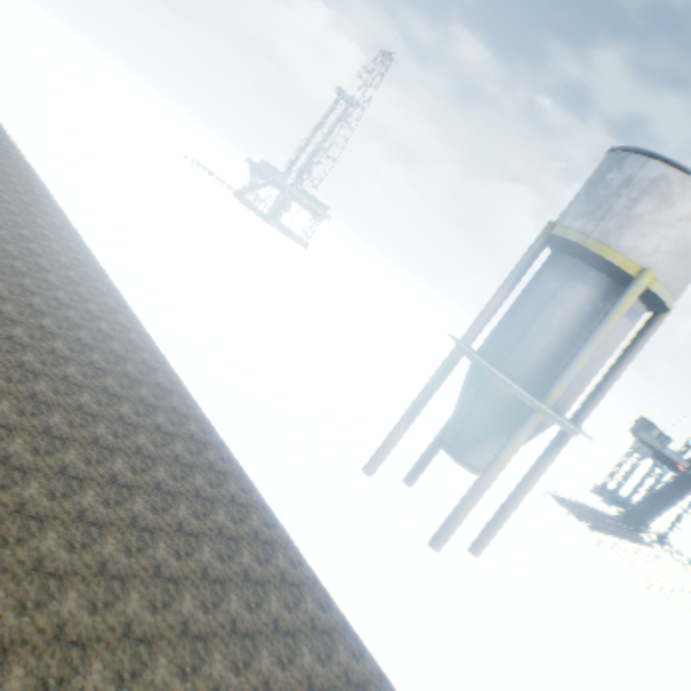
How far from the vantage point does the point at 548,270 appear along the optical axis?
1974 cm

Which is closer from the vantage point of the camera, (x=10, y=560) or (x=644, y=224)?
(x=10, y=560)

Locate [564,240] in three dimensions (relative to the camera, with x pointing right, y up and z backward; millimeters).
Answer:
(6423, 3230, -19235)

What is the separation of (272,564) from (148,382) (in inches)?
223

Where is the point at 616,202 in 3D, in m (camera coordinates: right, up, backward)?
(7.63, 4.17, -18.42)

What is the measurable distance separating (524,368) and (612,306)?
9.69 feet

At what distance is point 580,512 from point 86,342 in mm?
35452

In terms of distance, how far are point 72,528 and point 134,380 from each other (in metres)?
6.17

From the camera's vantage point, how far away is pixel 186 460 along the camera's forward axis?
13.5m

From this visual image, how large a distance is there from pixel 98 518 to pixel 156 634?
2.07 metres

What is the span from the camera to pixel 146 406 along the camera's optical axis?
14405mm

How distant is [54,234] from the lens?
20.8 m

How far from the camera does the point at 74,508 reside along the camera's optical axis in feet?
32.0

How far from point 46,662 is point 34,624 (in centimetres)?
49

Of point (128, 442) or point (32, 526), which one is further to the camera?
point (128, 442)

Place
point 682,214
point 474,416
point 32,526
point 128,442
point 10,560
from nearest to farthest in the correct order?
point 10,560
point 32,526
point 128,442
point 682,214
point 474,416

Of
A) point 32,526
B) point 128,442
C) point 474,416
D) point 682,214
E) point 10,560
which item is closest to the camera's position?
point 10,560

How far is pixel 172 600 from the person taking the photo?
31.5 feet

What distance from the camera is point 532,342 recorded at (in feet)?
63.2

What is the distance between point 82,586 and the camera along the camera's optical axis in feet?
28.2

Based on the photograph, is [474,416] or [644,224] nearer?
[644,224]

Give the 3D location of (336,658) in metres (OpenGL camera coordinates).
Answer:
(-0.20, -5.05, -11.30)

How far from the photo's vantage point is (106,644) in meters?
8.10
